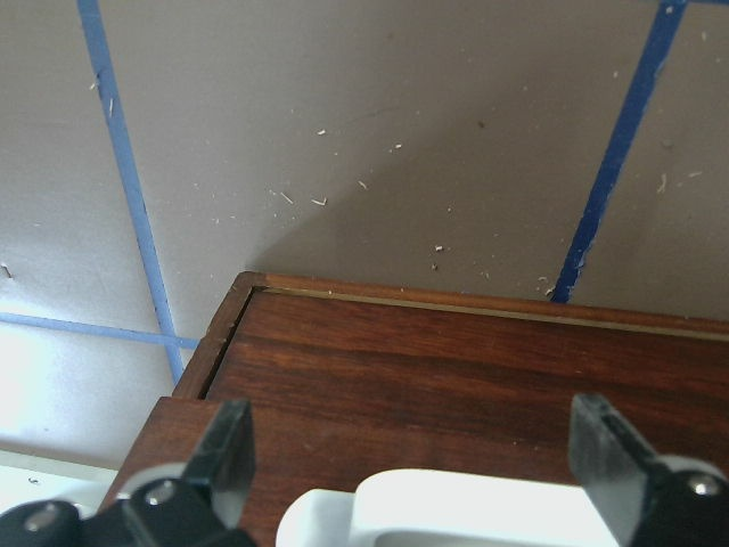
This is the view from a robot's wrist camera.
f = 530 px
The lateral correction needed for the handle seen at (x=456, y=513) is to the right.
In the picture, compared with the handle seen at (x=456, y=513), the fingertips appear higher.
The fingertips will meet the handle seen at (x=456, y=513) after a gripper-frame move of 16 mm to the right, 46 mm down and 12 mm forward.
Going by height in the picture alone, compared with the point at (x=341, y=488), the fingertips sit higher.
